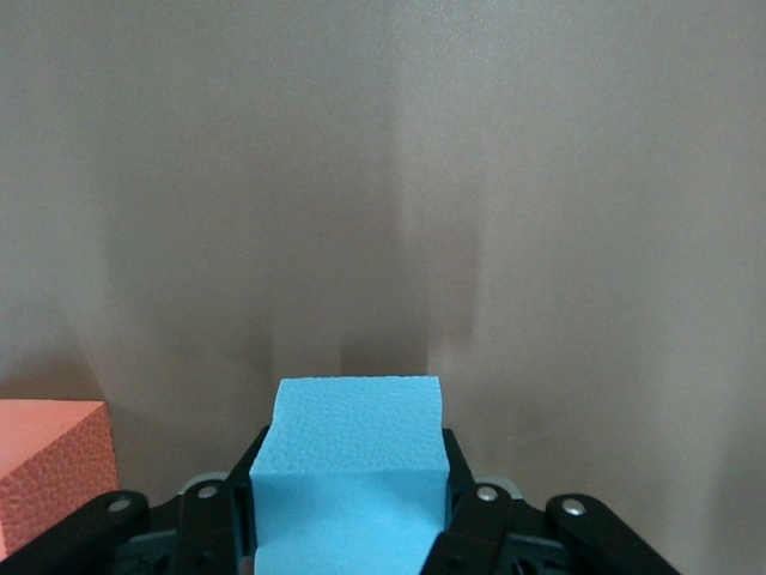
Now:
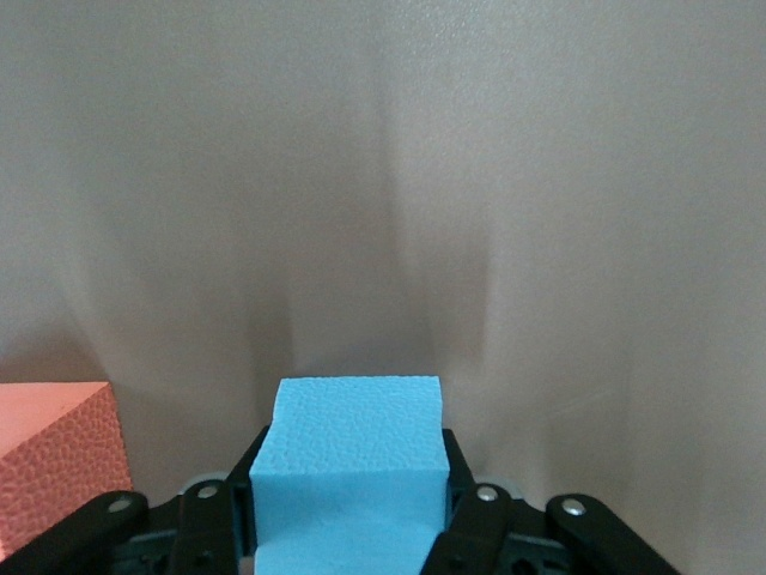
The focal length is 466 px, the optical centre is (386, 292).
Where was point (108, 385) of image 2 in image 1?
[103, 404]
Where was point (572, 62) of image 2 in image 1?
[529, 141]
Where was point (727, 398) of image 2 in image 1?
[660, 437]
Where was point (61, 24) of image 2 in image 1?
[81, 88]
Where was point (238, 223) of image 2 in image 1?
[229, 266]
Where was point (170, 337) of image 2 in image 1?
[163, 364]
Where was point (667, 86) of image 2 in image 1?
[611, 165]
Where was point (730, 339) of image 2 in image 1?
[664, 386]
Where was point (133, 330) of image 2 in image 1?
[129, 356]
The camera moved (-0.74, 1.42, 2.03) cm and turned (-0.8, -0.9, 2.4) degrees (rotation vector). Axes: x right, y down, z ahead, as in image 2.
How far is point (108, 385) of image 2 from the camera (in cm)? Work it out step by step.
In image 1: (103, 404)
Lens distortion: small
Corrected for the turn = (103, 404) rotated by (0.8, 0.9, -2.4) degrees = (119, 408)
Parallax in y = 408 - 385 = 23 px
Pixels from centre = 408 - 292 = 116 px
Depth = (focal length * move down - pixels from centre * move ahead) / parallax = (466 * 1.42 - 116 * 2.03) / 23 = (661.72 - 235.48) / 23 = 426.24 / 23 = 18.5 cm
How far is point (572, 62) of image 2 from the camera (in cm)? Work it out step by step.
In image 1: (529, 141)
Lens distortion: small
Corrected for the turn = (529, 141) rotated by (0.8, 0.9, -2.4) degrees = (531, 127)
Parallax in y = 127 - 62 = 65 px
Pixels from centre = 127 - 292 = -165 px
Depth = (focal length * move down - pixels from centre * move ahead) / parallax = (466 * 1.42 - (-165) * 2.03) / 65 = (661.72 - (-334.95)) / 65 = 996.67 / 65 = 15.3 cm
